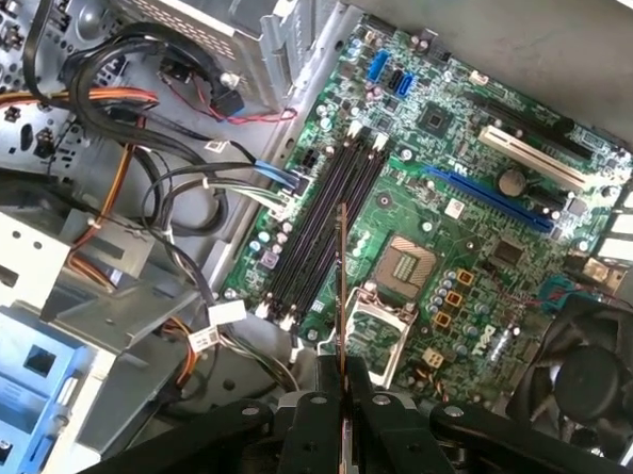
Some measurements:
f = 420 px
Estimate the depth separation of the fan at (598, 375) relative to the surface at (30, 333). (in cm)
6.2 cm.
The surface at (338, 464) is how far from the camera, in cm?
8.3 cm.
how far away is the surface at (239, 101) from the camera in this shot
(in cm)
29.1 cm.
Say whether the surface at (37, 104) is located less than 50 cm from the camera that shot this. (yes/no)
Yes.
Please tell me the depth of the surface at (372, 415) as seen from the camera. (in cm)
10.6 cm.
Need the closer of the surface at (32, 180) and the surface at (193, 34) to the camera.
The surface at (193, 34).
